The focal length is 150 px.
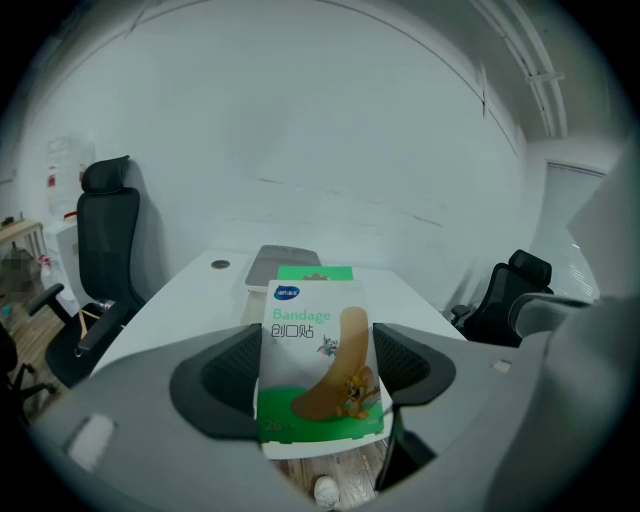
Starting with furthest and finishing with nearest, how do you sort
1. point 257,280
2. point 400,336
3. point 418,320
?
point 418,320 → point 257,280 → point 400,336

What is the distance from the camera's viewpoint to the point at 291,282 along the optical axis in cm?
10.0

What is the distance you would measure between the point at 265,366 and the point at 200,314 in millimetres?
335

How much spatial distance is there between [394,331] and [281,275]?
85mm

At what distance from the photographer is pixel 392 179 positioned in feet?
1.99

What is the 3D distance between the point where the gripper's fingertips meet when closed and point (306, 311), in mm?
32

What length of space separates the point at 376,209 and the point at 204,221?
74.5 centimetres

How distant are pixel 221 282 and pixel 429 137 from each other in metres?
1.09

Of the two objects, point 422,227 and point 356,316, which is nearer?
point 356,316

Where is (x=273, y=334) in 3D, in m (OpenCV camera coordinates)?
(-0.027, 0.047, 0.080)

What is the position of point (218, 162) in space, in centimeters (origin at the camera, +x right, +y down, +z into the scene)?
(-38.6, -34.7, 45.7)

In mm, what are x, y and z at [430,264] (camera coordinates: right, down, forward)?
(709, 69, 846)

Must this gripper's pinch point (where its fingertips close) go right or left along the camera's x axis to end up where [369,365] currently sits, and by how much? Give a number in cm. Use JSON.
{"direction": "right", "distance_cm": 2.0}

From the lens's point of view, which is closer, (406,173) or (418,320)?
(418,320)

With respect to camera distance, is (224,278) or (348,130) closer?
(224,278)

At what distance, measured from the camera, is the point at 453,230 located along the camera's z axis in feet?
2.62

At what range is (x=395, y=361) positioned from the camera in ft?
0.20

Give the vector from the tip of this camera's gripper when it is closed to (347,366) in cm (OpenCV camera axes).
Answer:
(0.7, 1.0, -3.7)

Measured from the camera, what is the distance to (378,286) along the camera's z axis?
1.912ft

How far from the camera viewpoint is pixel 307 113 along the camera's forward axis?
0.45m

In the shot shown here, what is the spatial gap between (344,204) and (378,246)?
27.1cm

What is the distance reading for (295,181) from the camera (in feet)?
1.79

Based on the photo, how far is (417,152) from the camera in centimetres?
57.4

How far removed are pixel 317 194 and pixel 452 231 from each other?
90.7 cm

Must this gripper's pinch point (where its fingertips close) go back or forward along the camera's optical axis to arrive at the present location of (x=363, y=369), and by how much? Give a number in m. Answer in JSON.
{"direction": "back", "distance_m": 0.038}

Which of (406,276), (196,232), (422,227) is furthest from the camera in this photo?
(406,276)

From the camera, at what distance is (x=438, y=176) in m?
0.64
